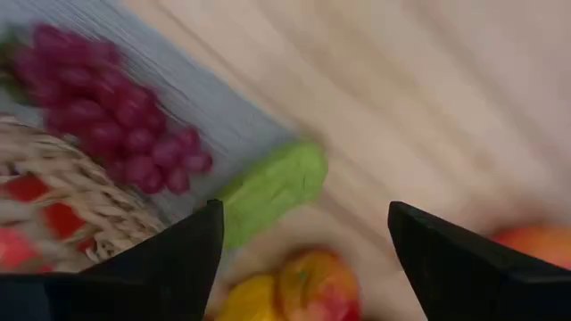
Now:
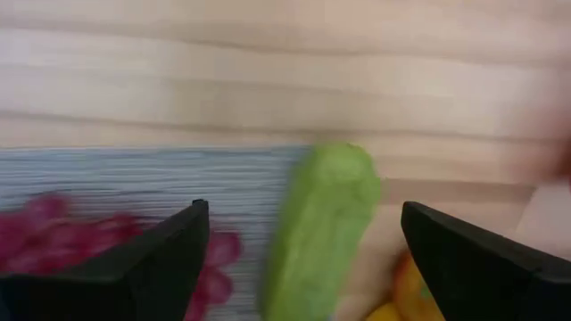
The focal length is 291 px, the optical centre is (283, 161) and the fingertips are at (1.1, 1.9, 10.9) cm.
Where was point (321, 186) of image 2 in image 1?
[288, 161]
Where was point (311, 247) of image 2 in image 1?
[256, 195]
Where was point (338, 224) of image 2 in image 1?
[281, 191]
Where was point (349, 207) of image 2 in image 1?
[295, 185]
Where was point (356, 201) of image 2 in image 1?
[301, 185]
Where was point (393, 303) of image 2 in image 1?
[276, 276]
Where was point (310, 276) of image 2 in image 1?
[241, 213]
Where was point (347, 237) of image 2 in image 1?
[280, 204]
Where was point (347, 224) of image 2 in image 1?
[287, 195]
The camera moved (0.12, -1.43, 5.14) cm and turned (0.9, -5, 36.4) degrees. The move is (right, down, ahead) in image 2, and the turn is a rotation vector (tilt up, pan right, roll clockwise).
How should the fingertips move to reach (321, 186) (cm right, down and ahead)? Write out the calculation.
In image 1: (288, 161)
Lens distortion: small
Corrected for the turn = (288, 161) rotated by (-0.9, 5, -36.4) degrees = (312, 154)
Disparity in y = 154 - 186 = -32 px
Pixels from centre = 154 - 161 = -7 px
Depth = (focal length * move down - pixels from centre * move ahead) / disparity = (291 * (-1.43) - (-7) * 5.14) / (-32) = (-416.13 - (-35.98)) / (-32) = -380.15 / (-32) = 11.9 cm
Right of the camera = (x - centre x) * depth / focal length = (321 - 283) * 11.9 / 291 = 1.6 cm
Down from the camera = (y - centre y) * depth / focal length = (186 - 161) * 11.9 / 291 = 1.0 cm
Offset = (right, down, depth) - fingertips = (1.6, 1.0, 11.9) - (1.1, 1.9, 10.9) = (0.5, -0.9, 1.0) cm
Is that point where the fingertips would close? maybe
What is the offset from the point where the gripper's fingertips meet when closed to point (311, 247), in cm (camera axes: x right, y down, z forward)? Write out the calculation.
In image 1: (256, 195)
Lens distortion: small
Corrected for the turn = (256, 195) rotated by (-0.9, 5, -36.4) degrees = (307, 201)
Disparity in y = 201 - 247 = -46 px
Pixels from centre = 201 - 161 = 40 px
Depth = (focal length * move down - pixels from centre * move ahead) / disparity = (291 * (-1.43) - 40 * 5.14) / (-46) = (-416.13 - 205.6) / (-46) = -621.73 / (-46) = 13.5 cm
Right of the camera = (x - centre x) * depth / focal length = (311 - 283) * 13.5 / 291 = 1.3 cm
Down from the camera = (y - centre y) * depth / focal length = (247 - 161) * 13.5 / 291 = 4.0 cm
Offset = (right, down, depth) - fingertips = (1.3, 4.0, 13.5) - (1.1, 1.9, 10.9) = (0.2, 2.1, 2.6) cm
Is that point where the fingertips would close? no
